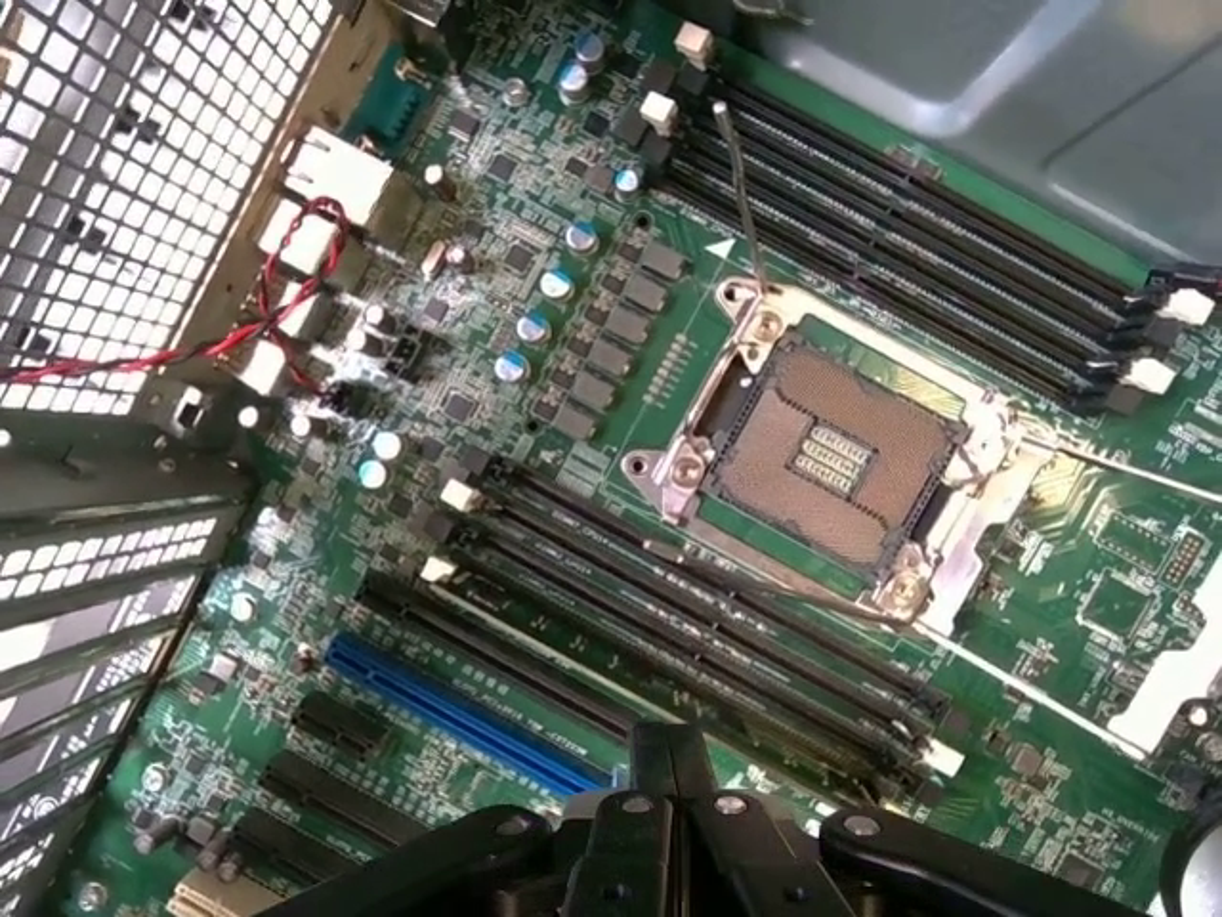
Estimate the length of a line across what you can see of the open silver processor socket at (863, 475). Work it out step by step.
Actual size ≈ 8.8 cm
Edge pixels: (701, 386), (982, 541)
Size in the image = √((982 - 701)² + (541 - 386)²) = 321 px
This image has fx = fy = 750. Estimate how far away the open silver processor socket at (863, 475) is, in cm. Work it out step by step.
Distance = focal length × actual size / size in the image = 750 × 8.8 / 321 = 20.6 cm
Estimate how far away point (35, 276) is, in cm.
13.9
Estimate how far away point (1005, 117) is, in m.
0.189
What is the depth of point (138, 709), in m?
0.223
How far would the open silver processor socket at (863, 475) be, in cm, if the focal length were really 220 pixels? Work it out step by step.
Distance = focal length × actual size / size in the image = 220 × 8.8 / 321 = 6.0 cm
